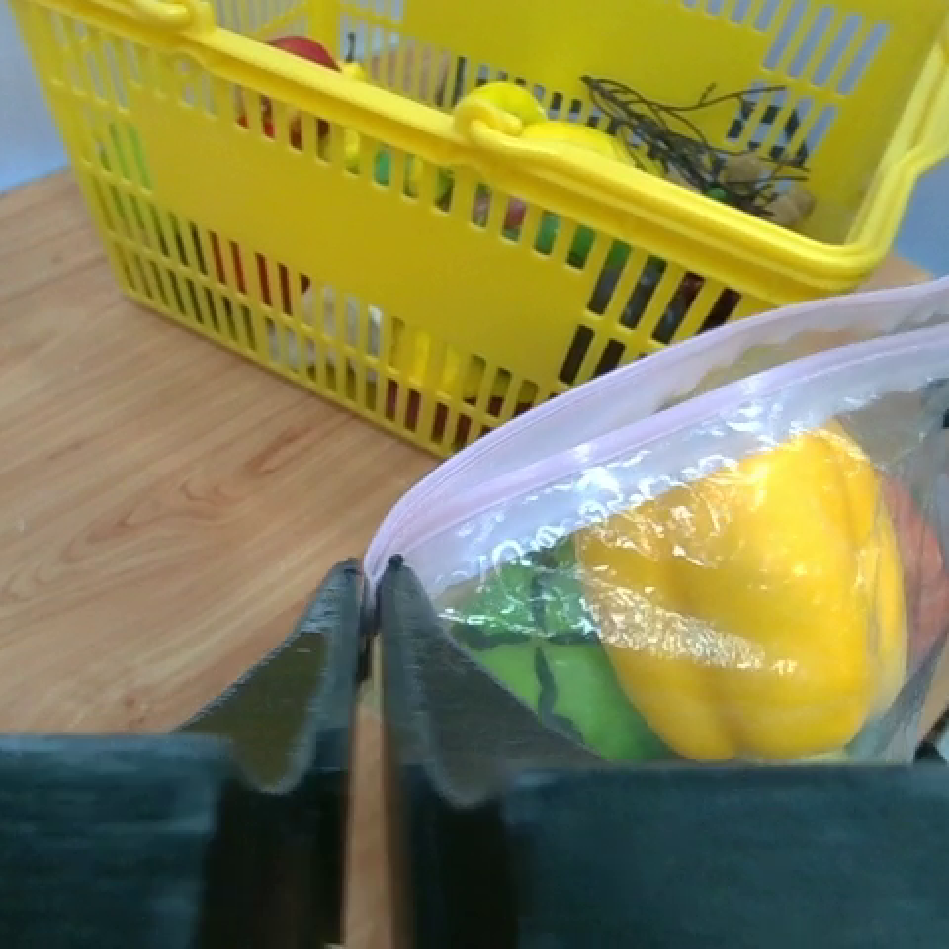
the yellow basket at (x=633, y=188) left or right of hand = right
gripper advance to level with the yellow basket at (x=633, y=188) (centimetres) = 19.3
